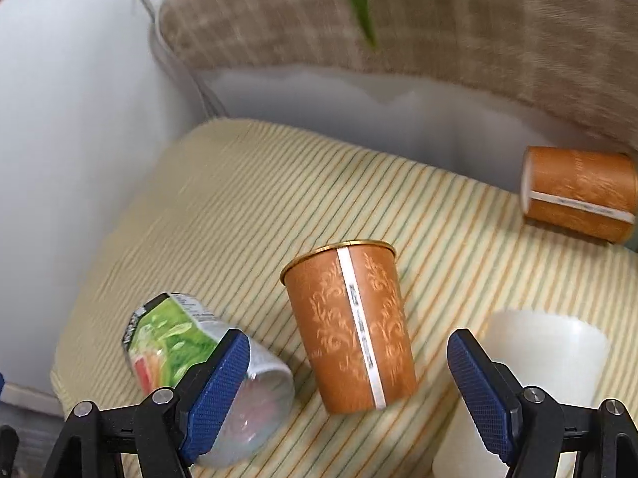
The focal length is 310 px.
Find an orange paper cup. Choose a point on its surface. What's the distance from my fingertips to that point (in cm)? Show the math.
Where the fingertips would meet: pixel (351, 335), depth ≈ 12.9 cm
Orange paper cup: pixel (344, 296), depth ≈ 14.8 cm
Forward = object depth - fingertip depth = 14.8 - 12.9 = 1.9 cm
Right of the fingertips ≈ -0.3 cm
Down from the fingertips ≈ -1.4 cm
Straight-line distance = √(forward² + right² + down²) = √(1.9² + (-0.3)² + (-1.4)²) = 2.4 cm
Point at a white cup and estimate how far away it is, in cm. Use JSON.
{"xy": [558, 355], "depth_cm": 10.4}
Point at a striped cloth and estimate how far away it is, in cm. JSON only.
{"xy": [242, 194], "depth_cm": 28.8}
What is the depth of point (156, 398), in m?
0.068
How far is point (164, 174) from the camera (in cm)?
34.7
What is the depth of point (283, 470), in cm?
16.7
